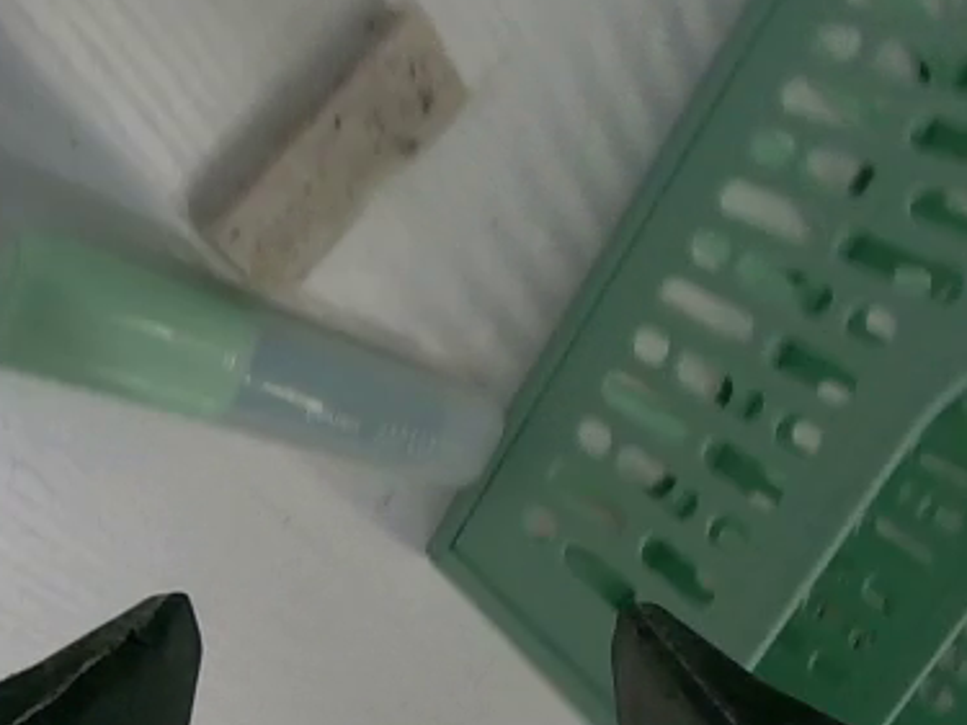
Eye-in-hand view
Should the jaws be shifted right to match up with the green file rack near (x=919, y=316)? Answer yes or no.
Yes.

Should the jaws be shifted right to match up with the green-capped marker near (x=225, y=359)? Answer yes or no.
No.

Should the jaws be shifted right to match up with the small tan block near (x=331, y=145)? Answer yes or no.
No.

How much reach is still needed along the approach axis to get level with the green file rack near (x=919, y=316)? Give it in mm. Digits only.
64

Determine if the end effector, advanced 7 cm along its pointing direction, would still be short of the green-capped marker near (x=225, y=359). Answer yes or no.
No.

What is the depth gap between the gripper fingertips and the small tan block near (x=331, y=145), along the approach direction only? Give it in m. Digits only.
0.081

